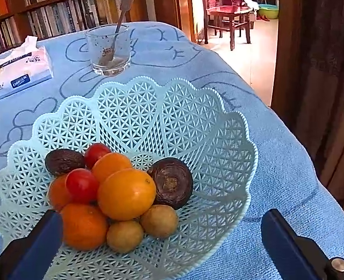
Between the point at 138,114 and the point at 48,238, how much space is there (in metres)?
0.187

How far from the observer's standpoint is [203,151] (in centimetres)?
22.5

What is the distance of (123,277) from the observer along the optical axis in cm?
14.2

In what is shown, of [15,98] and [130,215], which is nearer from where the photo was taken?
[130,215]

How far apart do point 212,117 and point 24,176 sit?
18.1 centimetres

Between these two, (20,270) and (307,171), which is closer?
(20,270)

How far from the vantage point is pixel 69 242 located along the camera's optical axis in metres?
0.161

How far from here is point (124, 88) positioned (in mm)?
263

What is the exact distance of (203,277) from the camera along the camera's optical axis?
15.4cm

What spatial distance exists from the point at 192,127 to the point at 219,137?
0.034 m

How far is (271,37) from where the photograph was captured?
2894mm

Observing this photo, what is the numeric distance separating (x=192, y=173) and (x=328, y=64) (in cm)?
91.0

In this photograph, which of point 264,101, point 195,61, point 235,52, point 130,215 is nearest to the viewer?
point 130,215

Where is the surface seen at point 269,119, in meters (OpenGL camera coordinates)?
(0.099, 0.021, -0.242)

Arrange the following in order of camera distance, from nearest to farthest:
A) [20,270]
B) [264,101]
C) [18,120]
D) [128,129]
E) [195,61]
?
1. [20,270]
2. [128,129]
3. [18,120]
4. [195,61]
5. [264,101]

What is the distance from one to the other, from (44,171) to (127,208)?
0.367 ft

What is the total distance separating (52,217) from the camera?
0.317ft

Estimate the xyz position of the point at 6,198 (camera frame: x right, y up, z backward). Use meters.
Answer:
(-0.138, -0.049, -0.175)

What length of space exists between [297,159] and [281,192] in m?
0.037

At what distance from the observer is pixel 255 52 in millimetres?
2490

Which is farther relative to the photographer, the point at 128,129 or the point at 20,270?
the point at 128,129

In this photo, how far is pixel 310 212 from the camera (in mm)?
162

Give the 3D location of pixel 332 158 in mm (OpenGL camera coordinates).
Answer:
(613, -68, -825)
